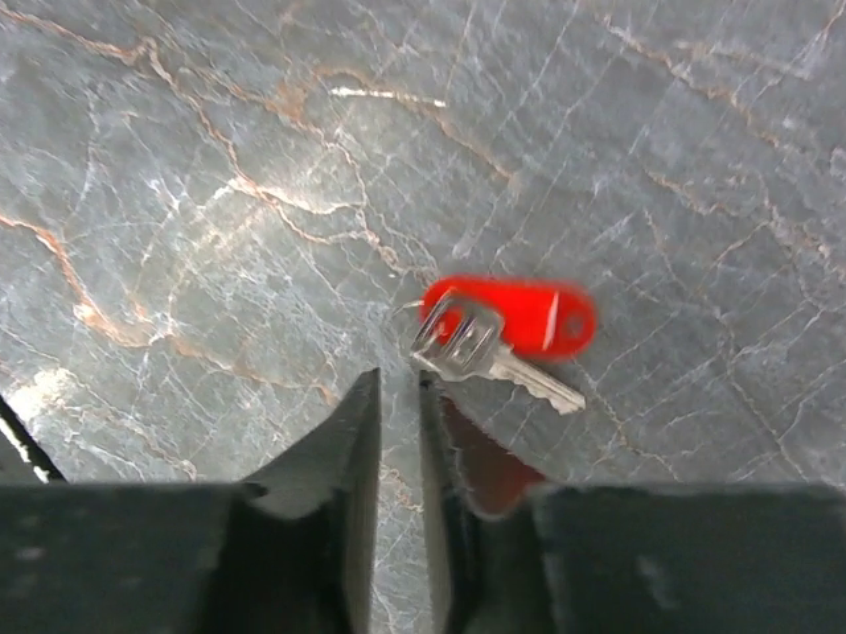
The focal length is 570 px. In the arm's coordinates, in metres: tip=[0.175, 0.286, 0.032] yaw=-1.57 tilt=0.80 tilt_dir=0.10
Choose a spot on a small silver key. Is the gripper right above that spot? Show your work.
Small silver key: pixel (476, 355)
Spot straight below the gripper: (407, 367)
Gap right in the image ≈ 0.021 m
Gap up in the image ≈ 0.005 m
Image right, in the arm's axes = (cos(yaw), sin(yaw)) = (cos(-1.57), sin(-1.57)) = (0.001, -1.000)
Image up, in the arm's axes = (-sin(yaw), cos(yaw)) = (1.000, 0.001)
Move = gap right * image right + gap up * image up = 0.021 * (0.001, -1.000) + 0.005 * (1.000, 0.001) = (0.005, -0.021) m
New position = tip + move = (0.175, 0.286) + (0.005, -0.021) = (0.180, 0.265) m
Distance to move = sqrt(0.005^2 + (-0.021)^2) = 0.022 m
Lined up (within 0.02 m)? 0.022 >= 0.02, so no
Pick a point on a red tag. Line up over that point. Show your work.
Red tag: pixel (546, 309)
Spot straight below the gripper: (407, 367)
Gap right in the image ≈ 0.039 m
Gap up in the image ≈ 0.019 m
Image right, in the arm's axes = (cos(yaw), sin(yaw)) = (cos(-1.57), sin(-1.57)) = (0.001, -1.000)
Image up, in the arm's axes = (-sin(yaw), cos(yaw)) = (1.000, 0.001)
Move = gap right * image right + gap up * image up = 0.039 * (0.001, -1.000) + 0.019 * (1.000, 0.001) = (0.019, -0.039) m
New position = tip + move = (0.175, 0.286) + (0.019, -0.039) = (0.194, 0.247) m
Distance to move = sqrt(0.019^2 + (-0.039)^2) = 0.043 m
Already lined up (within 0.02 m)? 0.043 >= 0.02, so no
